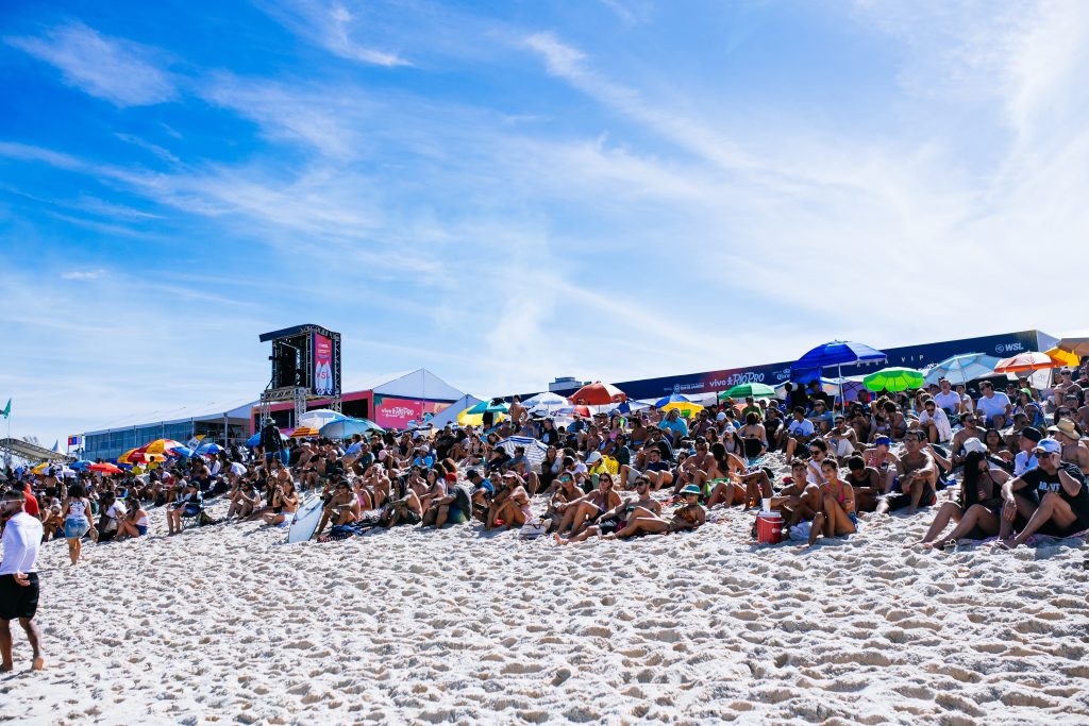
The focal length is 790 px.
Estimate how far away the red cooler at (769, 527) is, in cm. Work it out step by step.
Endpoints: (769, 511), (769, 544)
True size: about 30.2 cm
Size in the image = 544 - 511 = 33 px
Depth = focal length * true size / size in the image = 790 * 30.2 / 33 = 723.0 cm
